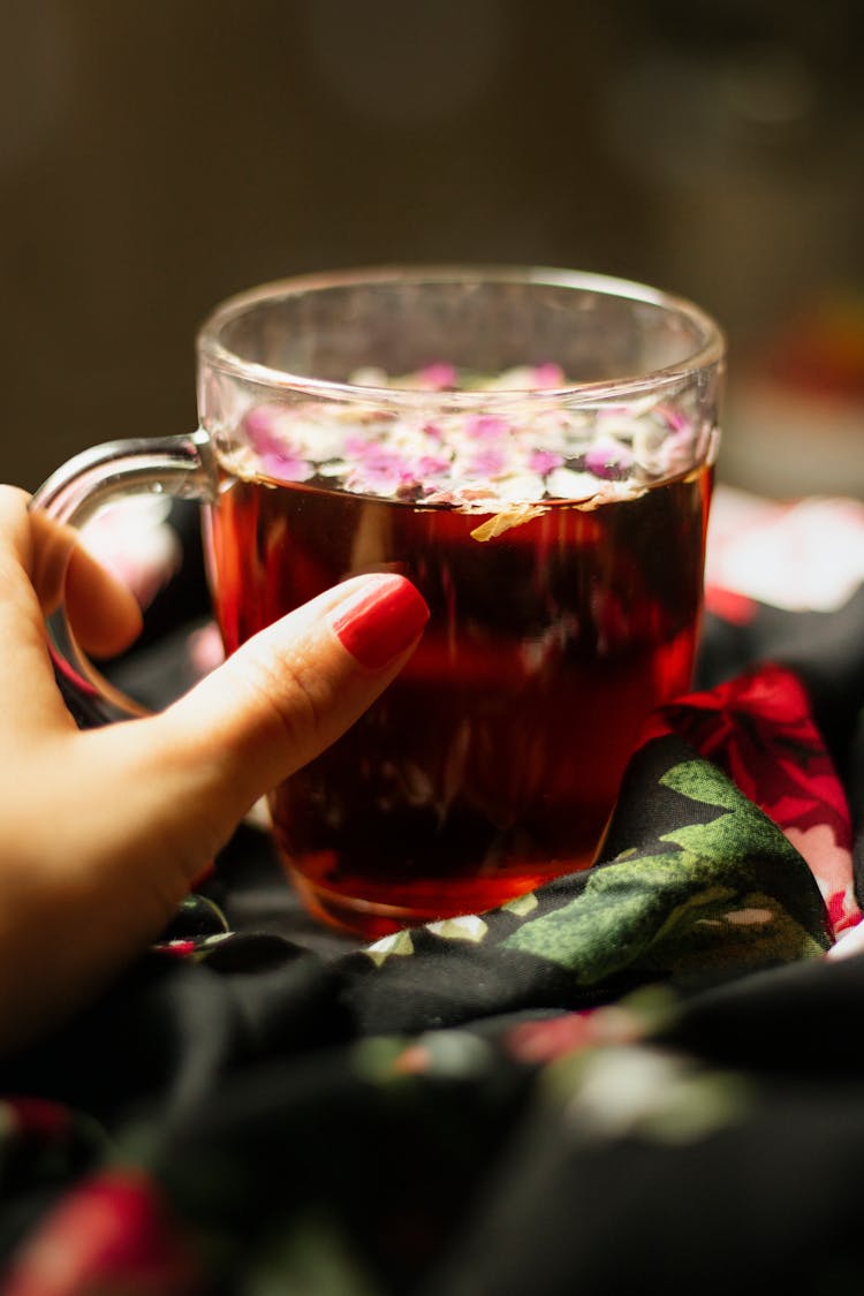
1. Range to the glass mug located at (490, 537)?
About 11.1 in.
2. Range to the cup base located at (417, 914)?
About 12.1 in.
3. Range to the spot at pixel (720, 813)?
About 11.1 in.
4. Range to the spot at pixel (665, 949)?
About 10.7 in.
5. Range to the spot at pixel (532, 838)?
About 11.8 in.
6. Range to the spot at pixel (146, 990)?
About 10.0 in.
